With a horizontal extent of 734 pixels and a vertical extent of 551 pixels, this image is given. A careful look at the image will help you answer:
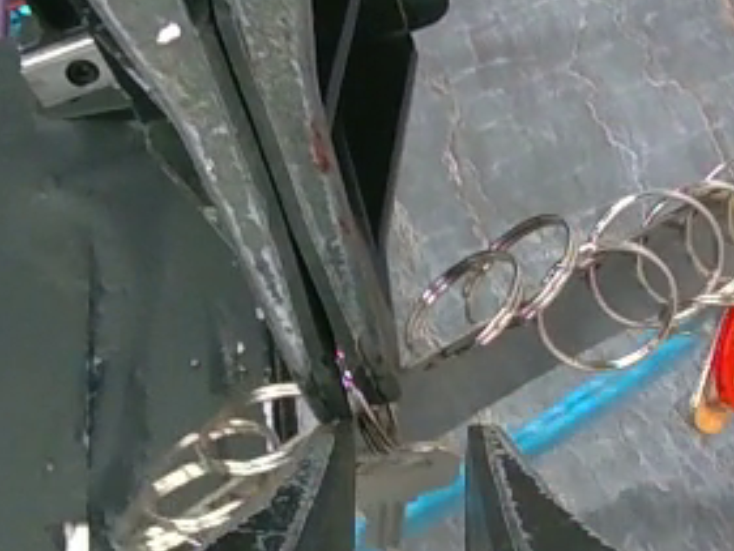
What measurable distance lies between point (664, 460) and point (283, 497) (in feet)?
0.723

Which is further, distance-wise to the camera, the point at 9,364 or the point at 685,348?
the point at 9,364

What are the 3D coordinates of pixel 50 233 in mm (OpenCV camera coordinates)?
(-114, -15, 379)

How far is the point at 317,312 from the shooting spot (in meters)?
0.135

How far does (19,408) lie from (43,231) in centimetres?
6.9

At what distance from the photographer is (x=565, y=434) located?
0.318 metres

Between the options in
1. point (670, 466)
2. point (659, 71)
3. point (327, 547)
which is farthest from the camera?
point (659, 71)

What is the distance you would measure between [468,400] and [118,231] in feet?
0.807

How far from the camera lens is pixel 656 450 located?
31.1cm

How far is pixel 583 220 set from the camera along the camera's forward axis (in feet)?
1.162

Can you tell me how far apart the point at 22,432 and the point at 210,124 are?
23.9 centimetres

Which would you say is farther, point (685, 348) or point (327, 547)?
point (685, 348)

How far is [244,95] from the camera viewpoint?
5.30 inches

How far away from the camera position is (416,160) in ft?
1.236

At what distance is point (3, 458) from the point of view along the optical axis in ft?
1.107

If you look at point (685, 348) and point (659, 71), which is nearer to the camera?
point (685, 348)

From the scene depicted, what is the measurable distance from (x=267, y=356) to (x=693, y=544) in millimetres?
149

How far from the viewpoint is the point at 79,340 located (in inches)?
14.01

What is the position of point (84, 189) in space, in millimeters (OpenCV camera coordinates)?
(-104, -32, 386)

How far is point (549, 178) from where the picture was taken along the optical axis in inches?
14.36

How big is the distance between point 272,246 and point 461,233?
23.1 centimetres

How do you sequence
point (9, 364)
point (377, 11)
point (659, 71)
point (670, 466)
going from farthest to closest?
point (659, 71)
point (9, 364)
point (670, 466)
point (377, 11)

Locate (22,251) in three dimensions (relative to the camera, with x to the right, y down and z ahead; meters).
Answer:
(-0.124, -0.008, 0.376)
